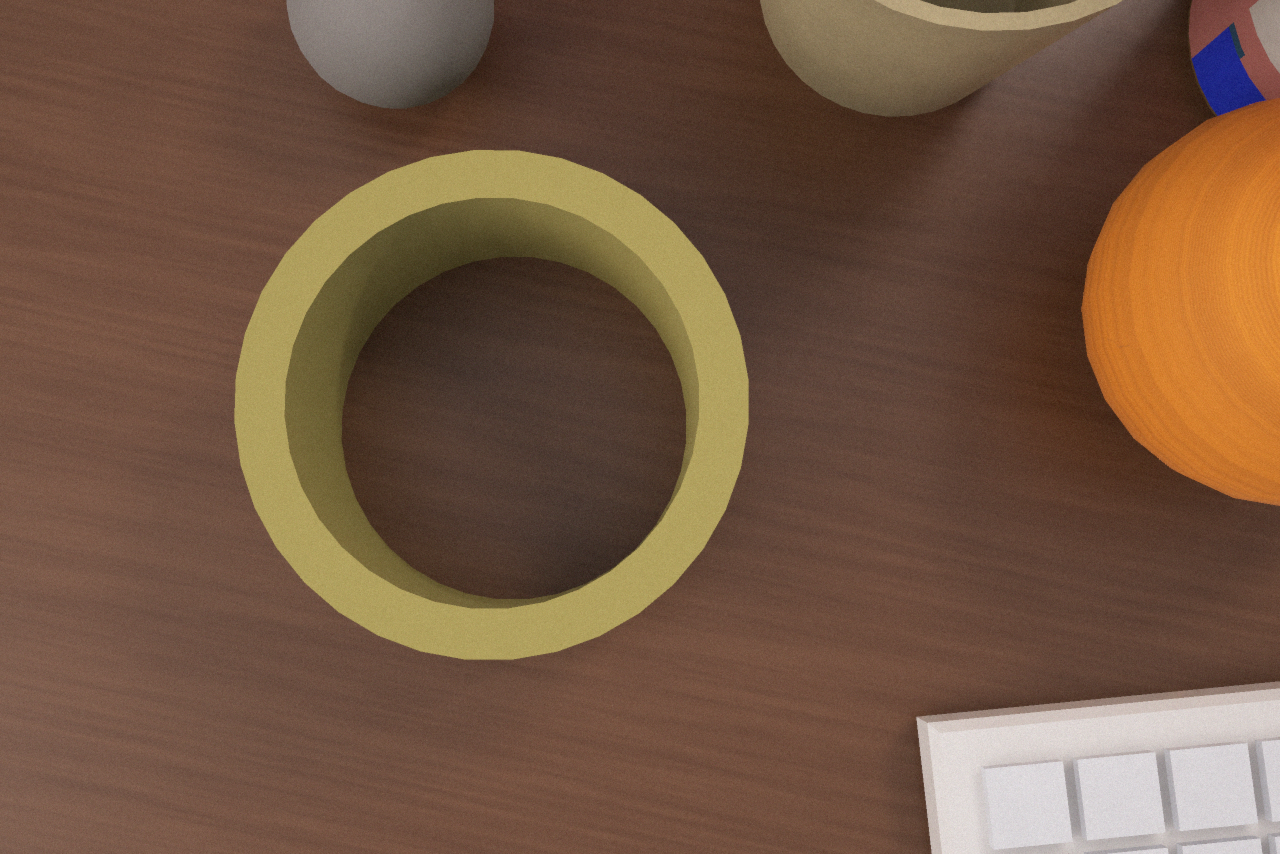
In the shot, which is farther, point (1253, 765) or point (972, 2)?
point (972, 2)

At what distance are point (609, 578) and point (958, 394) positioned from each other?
9.9 cm

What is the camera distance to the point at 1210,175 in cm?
23.1

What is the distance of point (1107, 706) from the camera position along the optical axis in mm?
268

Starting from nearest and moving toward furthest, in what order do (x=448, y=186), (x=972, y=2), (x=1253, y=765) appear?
(x=448, y=186) → (x=1253, y=765) → (x=972, y=2)

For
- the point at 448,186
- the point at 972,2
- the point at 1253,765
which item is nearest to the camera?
the point at 448,186

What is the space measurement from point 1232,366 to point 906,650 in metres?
0.093

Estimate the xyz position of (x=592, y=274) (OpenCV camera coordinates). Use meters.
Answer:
(-0.011, -0.034, 0.287)

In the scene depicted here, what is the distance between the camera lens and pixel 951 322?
288 mm

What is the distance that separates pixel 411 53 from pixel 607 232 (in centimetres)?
5.7

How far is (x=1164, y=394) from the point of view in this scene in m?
0.237

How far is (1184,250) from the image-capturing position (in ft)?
0.753

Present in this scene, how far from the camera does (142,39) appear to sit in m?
0.292

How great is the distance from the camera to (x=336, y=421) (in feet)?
0.913

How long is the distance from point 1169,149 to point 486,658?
0.528 feet

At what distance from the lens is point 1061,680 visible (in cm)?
28.0

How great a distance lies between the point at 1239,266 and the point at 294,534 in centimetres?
17.3

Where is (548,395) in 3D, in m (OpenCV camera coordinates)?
(-0.020, -0.007, 0.285)

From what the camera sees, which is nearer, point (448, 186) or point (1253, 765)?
point (448, 186)

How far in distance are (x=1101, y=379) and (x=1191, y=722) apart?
0.243 feet

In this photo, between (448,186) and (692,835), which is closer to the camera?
(448,186)

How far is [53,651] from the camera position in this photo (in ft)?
0.913

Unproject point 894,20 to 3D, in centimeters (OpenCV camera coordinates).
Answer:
(4.3, -6.8, 21.7)
